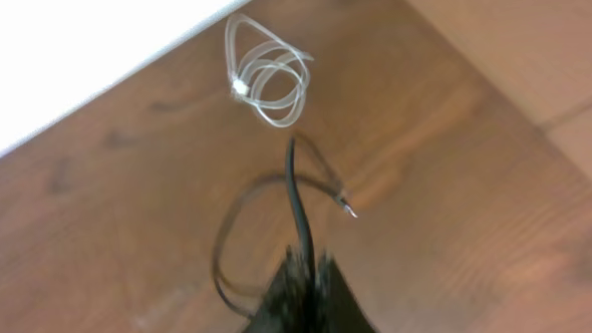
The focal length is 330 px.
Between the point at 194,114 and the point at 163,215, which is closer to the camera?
the point at 163,215

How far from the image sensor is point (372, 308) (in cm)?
37.1

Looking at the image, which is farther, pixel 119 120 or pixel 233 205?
pixel 119 120

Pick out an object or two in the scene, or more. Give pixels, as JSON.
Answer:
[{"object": "small white coiled cable", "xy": [267, 80]}]

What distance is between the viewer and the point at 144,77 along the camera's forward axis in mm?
478

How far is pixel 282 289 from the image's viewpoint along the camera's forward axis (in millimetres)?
73

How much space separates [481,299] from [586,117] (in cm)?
23.1

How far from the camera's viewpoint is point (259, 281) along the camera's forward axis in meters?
0.39

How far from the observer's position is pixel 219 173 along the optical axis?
43.0cm

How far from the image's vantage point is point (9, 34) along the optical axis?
0.35m

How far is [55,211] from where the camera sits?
0.43 m

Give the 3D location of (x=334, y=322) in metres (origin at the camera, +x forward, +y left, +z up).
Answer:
(0.061, -0.007, -0.029)

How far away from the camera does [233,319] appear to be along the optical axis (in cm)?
38.0

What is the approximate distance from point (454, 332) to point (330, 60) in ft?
1.23

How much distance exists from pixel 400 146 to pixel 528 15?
192mm

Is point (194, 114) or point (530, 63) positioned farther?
point (194, 114)

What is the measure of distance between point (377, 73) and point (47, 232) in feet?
1.60

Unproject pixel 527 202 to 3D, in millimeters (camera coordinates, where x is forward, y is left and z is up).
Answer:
(388, -282, -43)
